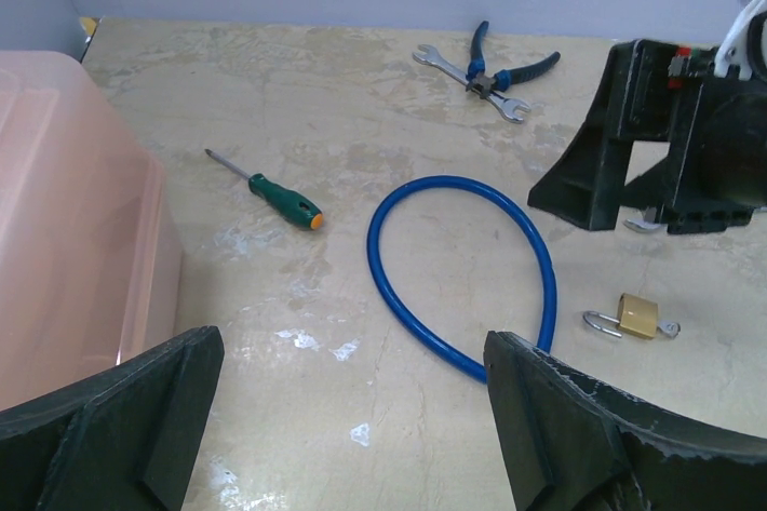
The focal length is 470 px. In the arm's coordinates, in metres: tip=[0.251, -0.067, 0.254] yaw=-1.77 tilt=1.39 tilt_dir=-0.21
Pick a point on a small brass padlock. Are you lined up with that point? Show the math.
Small brass padlock: pixel (637, 321)
Going straight down, the gripper lands at: (352, 460)
Offset right in the image ≈ 0.253 m
Offset up in the image ≈ 0.114 m
Image right, in the arm's axes = (cos(yaw), sin(yaw)) = (cos(-1.77), sin(-1.77)) = (-0.198, -0.980)
Image up, in the arm's axes = (-sin(yaw), cos(yaw)) = (0.980, -0.198)
Move = offset right × image right + offset up × image up = 0.253 × (-0.198, -0.980) + 0.114 × (0.980, -0.198) = (0.062, -0.271) m
Target = tip + move = (0.251, -0.067) + (0.062, -0.271) = (0.313, -0.338) m
Distance to move = √(0.062² + (-0.271)²) = 0.278 m
Lined up (within 0.02 m)? 0.278 ≥ 0.02, so no
